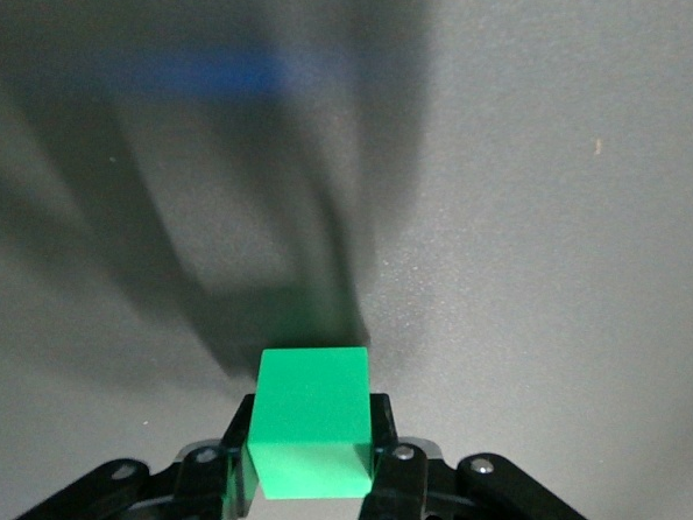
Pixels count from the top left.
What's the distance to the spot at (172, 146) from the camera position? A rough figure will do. Approximately 10 cm.
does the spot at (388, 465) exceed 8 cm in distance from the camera Yes
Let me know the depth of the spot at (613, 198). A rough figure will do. That's 13 cm.
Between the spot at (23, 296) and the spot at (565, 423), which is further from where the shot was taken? Looks like the spot at (565, 423).
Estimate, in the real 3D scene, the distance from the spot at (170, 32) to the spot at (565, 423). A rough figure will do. That's roughly 21 cm.
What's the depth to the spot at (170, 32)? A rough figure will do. I'd say 9 cm.
